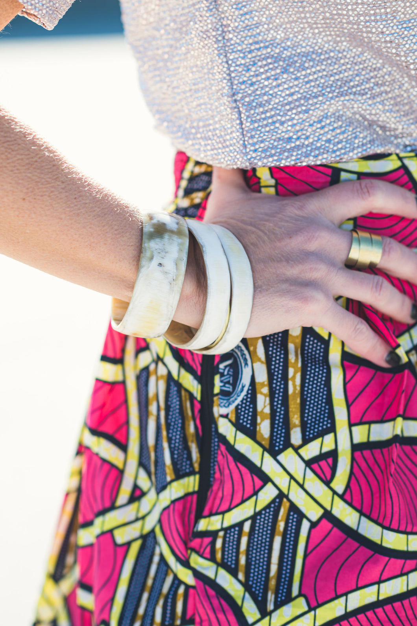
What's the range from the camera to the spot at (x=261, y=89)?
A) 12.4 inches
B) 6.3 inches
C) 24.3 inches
A
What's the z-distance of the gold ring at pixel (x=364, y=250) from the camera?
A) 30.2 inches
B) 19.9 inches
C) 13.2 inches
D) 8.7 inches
C
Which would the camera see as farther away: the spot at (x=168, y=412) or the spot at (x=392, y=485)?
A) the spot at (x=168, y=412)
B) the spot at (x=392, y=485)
A
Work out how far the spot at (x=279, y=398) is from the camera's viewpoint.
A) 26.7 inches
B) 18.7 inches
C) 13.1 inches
C
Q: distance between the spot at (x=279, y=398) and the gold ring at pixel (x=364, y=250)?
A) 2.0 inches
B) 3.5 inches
B
